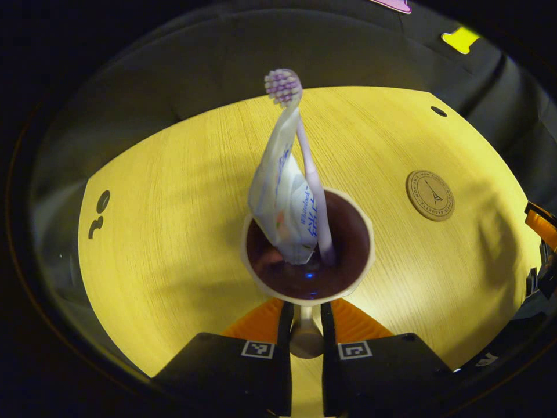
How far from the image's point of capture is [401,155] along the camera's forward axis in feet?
0.796

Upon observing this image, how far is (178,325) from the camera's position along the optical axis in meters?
0.166

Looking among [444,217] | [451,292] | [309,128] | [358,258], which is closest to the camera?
[358,258]

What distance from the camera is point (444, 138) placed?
259mm

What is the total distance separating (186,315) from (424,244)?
0.320 meters

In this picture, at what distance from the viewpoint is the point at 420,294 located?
153mm

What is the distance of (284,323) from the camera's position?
0.094 meters

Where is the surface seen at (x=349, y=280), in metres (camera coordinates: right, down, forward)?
(0.040, 0.048, 0.095)

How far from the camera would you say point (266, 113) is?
300mm

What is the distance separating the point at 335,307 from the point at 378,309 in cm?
9.9

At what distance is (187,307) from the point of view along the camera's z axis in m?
0.177

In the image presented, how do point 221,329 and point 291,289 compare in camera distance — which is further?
point 221,329

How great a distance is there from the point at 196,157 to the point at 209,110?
0.130 metres

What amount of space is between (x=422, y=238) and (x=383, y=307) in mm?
116

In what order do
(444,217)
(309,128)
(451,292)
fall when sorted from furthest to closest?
(309,128) > (444,217) > (451,292)

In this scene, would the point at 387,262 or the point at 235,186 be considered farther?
the point at 235,186

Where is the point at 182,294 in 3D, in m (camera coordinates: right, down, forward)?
(-0.123, 0.115, 0.184)

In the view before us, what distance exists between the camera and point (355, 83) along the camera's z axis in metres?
0.324

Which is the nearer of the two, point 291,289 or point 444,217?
point 291,289

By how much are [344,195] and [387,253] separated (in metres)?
0.132

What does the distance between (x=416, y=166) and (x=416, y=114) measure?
0.219m

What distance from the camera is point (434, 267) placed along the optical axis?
6.48 inches

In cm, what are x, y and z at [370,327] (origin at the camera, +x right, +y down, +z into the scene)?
(4.9, 7.6, 7.5)
